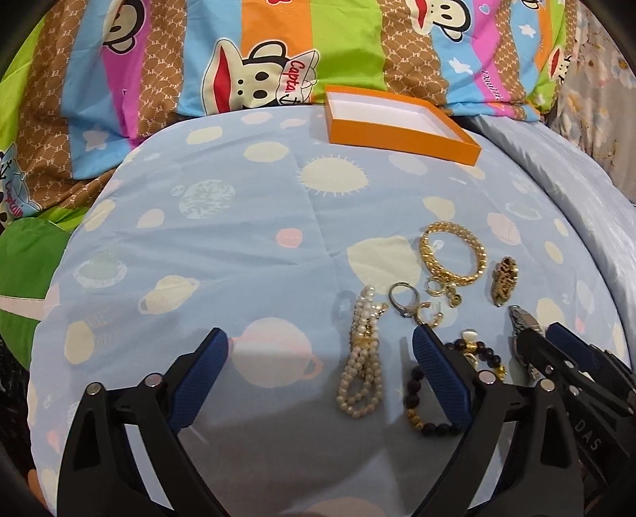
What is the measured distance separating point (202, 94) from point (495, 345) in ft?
1.709

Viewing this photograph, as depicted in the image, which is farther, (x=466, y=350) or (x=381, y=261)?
(x=381, y=261)

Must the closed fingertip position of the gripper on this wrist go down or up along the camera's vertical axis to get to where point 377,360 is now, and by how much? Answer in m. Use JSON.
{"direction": "down", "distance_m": 0.019}

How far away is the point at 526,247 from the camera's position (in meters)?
0.185

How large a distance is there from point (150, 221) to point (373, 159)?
0.769ft

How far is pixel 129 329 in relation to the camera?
0.395 ft

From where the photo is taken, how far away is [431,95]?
37.7 cm

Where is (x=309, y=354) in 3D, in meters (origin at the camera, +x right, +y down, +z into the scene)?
(-0.005, 0.051, 0.125)

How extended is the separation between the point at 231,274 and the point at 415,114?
44.3cm

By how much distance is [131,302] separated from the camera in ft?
0.433

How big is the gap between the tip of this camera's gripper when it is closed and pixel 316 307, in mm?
13

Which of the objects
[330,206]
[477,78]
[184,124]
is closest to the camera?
[330,206]

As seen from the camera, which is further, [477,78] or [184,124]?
[477,78]

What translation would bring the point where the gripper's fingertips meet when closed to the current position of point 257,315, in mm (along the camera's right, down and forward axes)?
(-35, -2, 6)

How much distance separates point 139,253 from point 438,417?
23.5 cm

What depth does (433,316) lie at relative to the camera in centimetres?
14.0

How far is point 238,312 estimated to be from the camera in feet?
0.448

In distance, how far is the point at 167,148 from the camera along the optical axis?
0.859ft

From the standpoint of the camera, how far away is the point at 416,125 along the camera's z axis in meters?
0.343

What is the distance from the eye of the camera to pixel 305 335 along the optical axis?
13.1 cm

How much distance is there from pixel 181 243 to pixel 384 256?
0.150 metres

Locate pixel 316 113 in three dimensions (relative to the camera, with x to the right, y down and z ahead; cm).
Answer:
(-0.2, -22.1, 32.9)

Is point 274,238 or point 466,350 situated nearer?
point 466,350

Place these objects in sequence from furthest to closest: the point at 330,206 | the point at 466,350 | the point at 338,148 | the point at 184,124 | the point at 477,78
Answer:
the point at 477,78, the point at 184,124, the point at 338,148, the point at 330,206, the point at 466,350

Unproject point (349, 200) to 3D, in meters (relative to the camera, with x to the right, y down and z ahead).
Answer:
(0.026, -0.049, 0.202)

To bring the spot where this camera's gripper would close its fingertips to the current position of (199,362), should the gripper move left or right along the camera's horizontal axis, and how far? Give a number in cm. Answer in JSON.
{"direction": "left", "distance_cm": 4.7}
